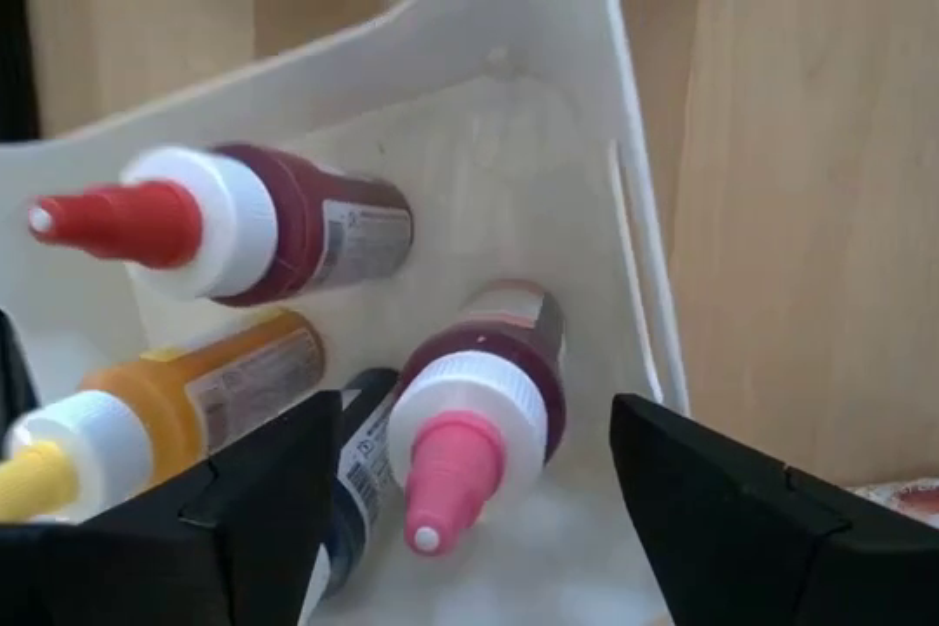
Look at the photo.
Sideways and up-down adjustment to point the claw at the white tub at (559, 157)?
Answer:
1.3 inches to the right, 1.7 inches up
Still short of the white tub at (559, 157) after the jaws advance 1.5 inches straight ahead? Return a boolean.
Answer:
True
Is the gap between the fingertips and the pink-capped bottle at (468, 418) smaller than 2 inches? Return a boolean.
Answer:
True
